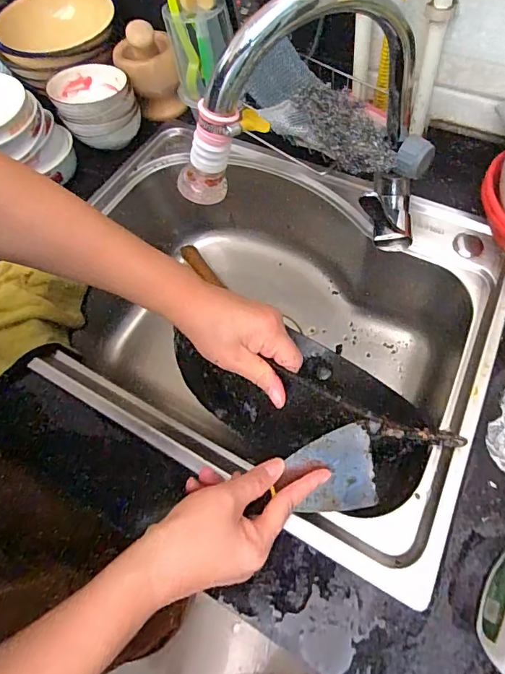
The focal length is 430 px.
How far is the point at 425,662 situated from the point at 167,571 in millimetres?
230

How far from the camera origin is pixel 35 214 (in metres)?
0.33

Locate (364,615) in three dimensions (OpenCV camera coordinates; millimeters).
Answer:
(99, 220, 417)

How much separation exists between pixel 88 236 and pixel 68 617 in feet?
0.80

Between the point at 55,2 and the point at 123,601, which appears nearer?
the point at 123,601

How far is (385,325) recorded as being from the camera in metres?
0.68

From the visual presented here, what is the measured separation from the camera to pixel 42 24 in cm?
64.1

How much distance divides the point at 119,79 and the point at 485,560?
0.74 m

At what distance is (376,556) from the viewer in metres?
0.43

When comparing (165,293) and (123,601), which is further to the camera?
(165,293)

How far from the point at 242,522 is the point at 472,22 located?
1.805 feet

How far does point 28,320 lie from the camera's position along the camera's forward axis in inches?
22.82

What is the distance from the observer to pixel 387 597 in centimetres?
41.4

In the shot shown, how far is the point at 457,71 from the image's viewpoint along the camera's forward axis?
465 millimetres

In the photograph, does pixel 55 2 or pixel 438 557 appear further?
pixel 55 2

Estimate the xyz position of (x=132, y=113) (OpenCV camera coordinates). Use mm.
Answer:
(-175, -334, 600)

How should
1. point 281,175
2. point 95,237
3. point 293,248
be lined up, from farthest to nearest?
point 293,248
point 281,175
point 95,237

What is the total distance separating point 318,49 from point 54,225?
42.1 centimetres

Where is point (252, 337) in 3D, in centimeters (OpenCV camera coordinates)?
(0.3, -0.6, 36.4)

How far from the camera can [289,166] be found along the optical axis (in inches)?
24.27

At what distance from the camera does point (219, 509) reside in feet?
1.14

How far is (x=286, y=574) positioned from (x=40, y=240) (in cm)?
34.8

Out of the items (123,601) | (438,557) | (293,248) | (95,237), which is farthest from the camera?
(293,248)
